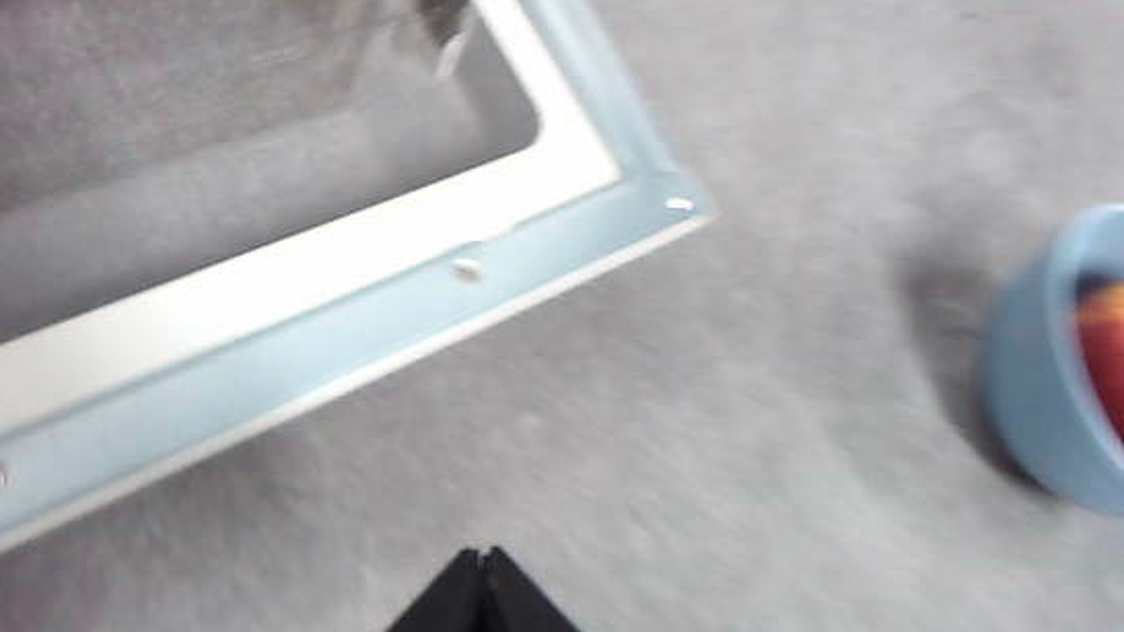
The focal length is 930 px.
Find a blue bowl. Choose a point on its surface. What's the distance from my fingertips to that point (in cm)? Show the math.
Where the fingertips would meet: at (488, 615), depth ~ 12.3 cm
Blue bowl: at (1048, 414), depth ~ 32.6 cm
Forward = object depth - fingertip depth = 32.6 - 12.3 = 20.3 cm
Right of the fingertips ~ 19.6 cm
Down from the fingertips ~ -2.1 cm
Straight-line distance = sqrt(forward**2 + right**2 + down**2) = sqrt(20.3**2 + 19.6**2 + (-2.1)**2) = 28.3 cm
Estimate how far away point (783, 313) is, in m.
0.345
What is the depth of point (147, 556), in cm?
23.9
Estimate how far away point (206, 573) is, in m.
0.243
